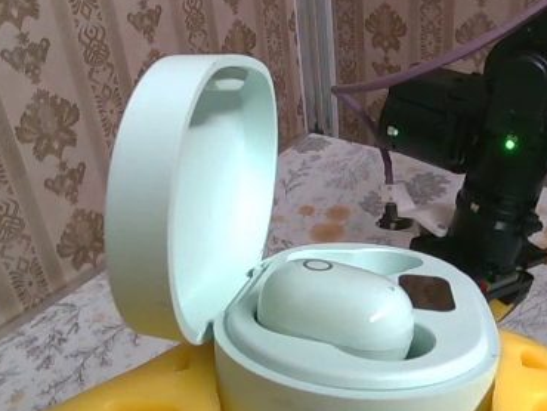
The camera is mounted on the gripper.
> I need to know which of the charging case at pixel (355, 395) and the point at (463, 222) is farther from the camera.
The point at (463, 222).
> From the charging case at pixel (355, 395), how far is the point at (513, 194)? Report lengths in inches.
14.3 inches.
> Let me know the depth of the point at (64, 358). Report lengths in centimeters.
54.4 centimeters.
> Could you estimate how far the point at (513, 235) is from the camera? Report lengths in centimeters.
40.6 centimeters.
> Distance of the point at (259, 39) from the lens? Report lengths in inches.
31.6 inches.
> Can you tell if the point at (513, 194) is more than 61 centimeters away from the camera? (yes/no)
No.
